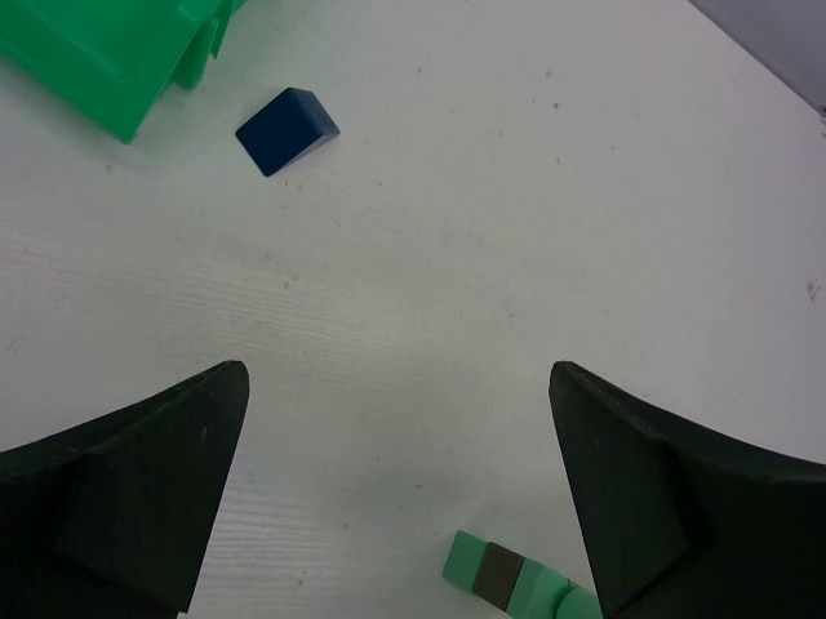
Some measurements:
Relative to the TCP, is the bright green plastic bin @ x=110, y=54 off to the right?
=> no
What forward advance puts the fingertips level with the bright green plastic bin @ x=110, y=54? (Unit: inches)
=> Around 5.2 in forward.
